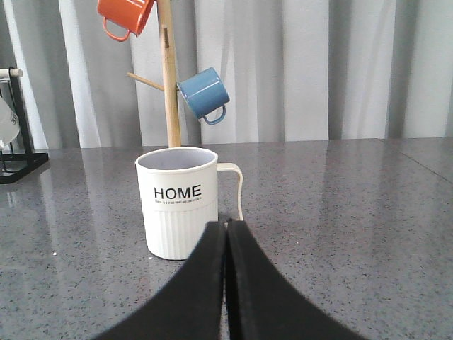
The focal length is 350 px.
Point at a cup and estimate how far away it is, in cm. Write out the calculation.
Position in the image: (203, 91)
Edges: (189, 107), (225, 89)
Span in the image = √((225 − 189)² + (107 − 89)²) = 40 px
True span ≈ 6.9 cm
Distance = focal length × true span ÷ span in the image = 350 × 6.9 ÷ 40 = 60.4 cm
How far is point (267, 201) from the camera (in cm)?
48.1
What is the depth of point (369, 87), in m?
0.73
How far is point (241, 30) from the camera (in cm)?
69.6
